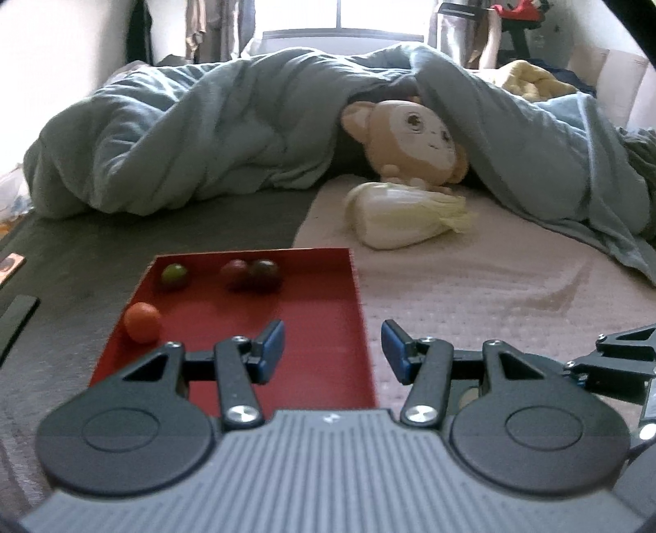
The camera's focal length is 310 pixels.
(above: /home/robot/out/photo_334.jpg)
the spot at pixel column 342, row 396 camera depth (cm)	22.8
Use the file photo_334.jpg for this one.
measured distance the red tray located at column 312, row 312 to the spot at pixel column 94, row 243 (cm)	39.8
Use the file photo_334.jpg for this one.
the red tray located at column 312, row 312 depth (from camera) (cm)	30.5
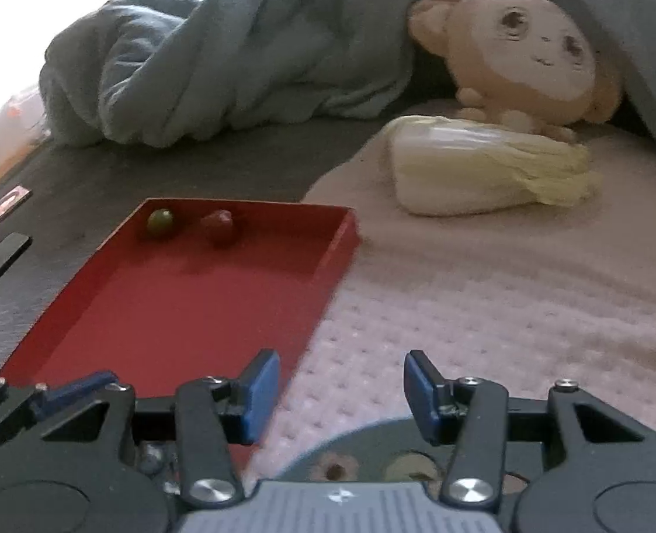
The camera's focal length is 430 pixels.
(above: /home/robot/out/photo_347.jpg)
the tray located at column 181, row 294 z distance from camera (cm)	36.4
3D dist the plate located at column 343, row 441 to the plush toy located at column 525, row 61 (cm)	36.4
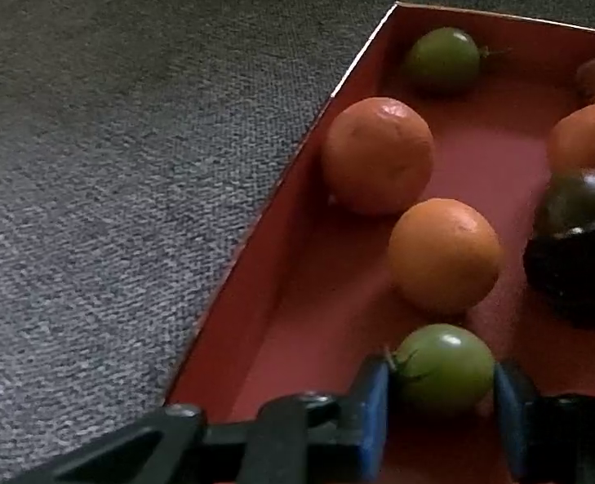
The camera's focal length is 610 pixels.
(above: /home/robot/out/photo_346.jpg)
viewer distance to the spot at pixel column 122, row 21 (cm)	33.9
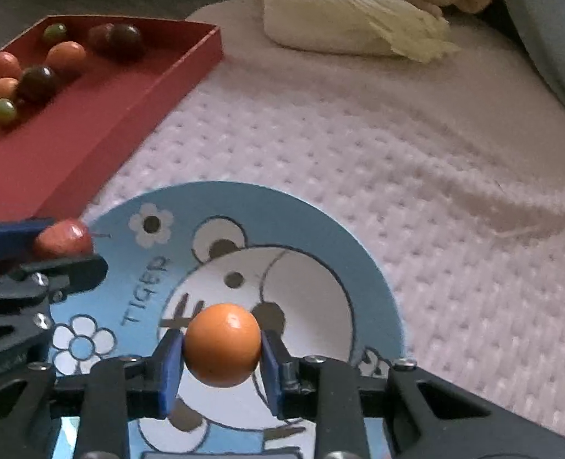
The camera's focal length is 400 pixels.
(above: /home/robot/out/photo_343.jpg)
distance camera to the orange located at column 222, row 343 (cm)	12.8
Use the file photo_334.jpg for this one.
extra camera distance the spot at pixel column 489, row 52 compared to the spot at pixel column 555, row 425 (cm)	115.5
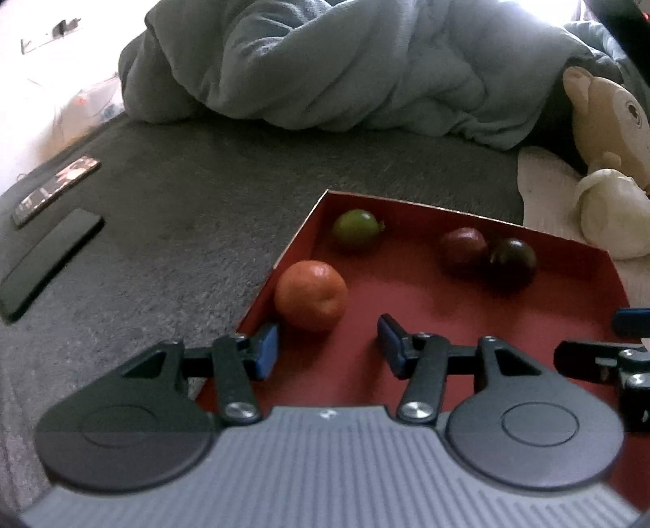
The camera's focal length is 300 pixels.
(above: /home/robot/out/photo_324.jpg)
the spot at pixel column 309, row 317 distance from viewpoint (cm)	14.3
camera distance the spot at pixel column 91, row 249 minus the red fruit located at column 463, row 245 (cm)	2.9
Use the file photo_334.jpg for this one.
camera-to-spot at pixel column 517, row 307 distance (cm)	30.9
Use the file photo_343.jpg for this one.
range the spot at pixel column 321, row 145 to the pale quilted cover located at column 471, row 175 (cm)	11.8
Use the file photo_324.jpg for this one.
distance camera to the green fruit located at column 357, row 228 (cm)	20.2
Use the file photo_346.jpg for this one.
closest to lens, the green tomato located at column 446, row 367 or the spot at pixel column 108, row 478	spot at pixel column 108, row 478
